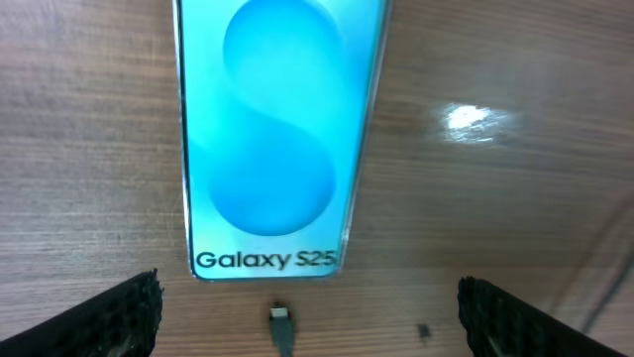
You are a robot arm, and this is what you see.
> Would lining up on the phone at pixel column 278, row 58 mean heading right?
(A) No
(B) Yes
A
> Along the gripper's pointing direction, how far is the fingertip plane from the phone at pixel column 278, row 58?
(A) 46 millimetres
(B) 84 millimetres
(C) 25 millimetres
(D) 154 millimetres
A
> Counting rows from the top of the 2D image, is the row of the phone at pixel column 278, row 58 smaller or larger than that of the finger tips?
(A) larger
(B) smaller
B
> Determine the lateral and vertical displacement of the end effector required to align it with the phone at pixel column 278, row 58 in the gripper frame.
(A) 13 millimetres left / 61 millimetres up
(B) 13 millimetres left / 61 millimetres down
A
